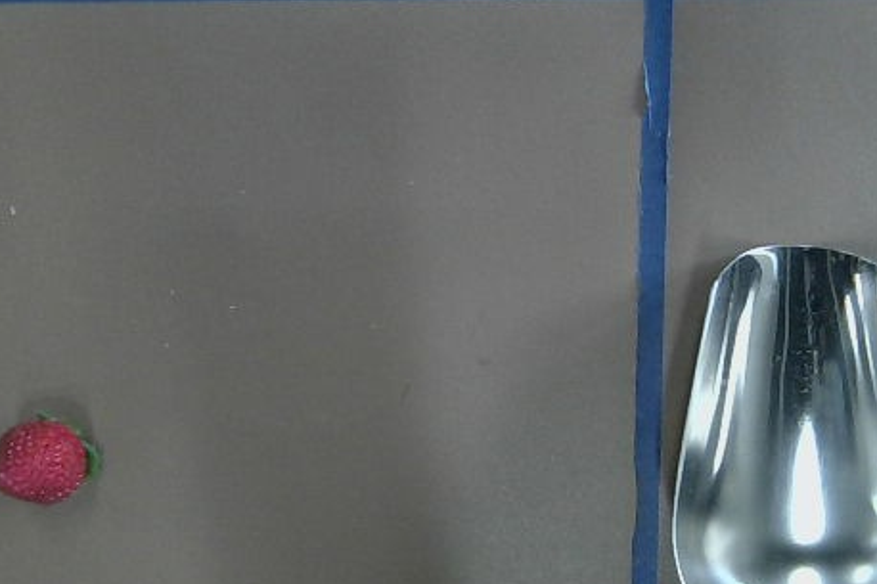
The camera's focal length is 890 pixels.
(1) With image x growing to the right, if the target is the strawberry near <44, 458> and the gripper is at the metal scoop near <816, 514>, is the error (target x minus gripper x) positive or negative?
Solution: Negative
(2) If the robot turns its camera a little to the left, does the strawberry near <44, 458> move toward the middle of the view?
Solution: Yes
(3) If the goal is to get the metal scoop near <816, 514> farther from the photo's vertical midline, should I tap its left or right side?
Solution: Left
